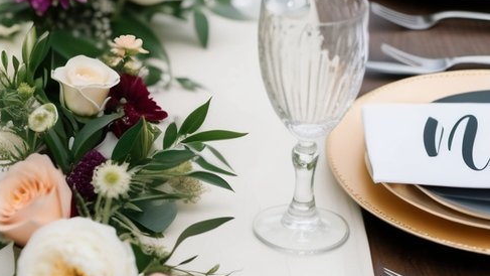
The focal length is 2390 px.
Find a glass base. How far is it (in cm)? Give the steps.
Location: (301, 231)
Endpoints: (253, 227), (347, 235)
Size in the image = √((347 - 253)² + (235 - 227)²) = 94 px
Actual size ≈ 6.9 cm
Depth = focal length · actual size / size in the image = 2390 · 6.9 / 94 = 175.4 cm
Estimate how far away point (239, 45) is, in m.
1.981
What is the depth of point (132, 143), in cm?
167.4
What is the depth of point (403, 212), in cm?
172.1
